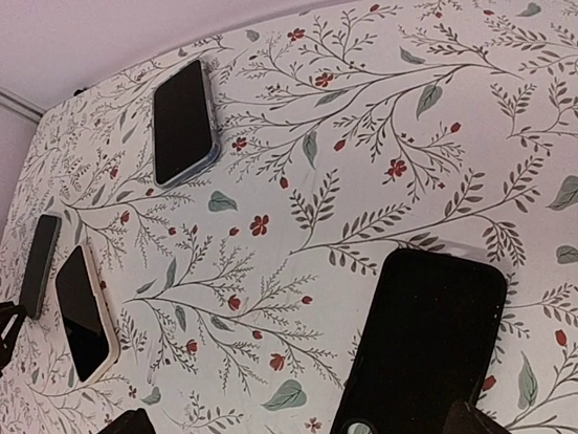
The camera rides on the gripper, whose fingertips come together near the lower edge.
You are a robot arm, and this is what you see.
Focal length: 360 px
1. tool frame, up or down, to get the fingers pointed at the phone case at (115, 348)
Move down.
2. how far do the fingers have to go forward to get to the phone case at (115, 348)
Still 0.172 meters.
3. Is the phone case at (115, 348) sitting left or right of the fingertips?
From what I can see, left.
